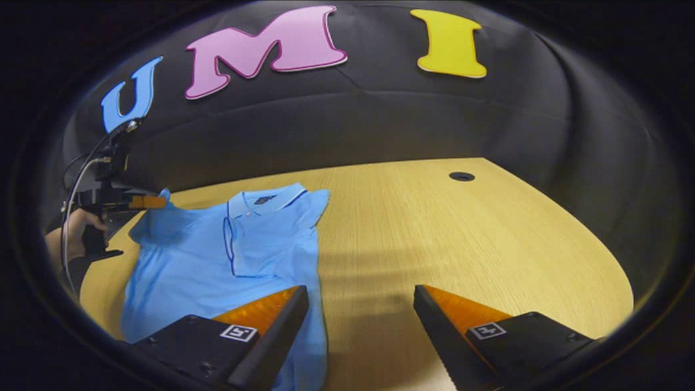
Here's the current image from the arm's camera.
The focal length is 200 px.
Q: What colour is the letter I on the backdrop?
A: Yellow
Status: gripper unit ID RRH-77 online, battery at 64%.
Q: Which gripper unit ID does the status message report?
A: RRH-77
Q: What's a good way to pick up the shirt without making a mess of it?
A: Pinch the fabric gently at the shoulders or sleeves and lift it slowly so it doesn't bunch up.
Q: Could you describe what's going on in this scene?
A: A shirt is spread out on a wooden table, with a pair of gripper fingers reaching in from the bottom of the view. On the left, a hand holds another gripper device near one of the sleeves. Behind the table hangs a dark backdrop with big colourful letters on it.
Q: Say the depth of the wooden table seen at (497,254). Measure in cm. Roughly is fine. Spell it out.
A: eighteen centimetres
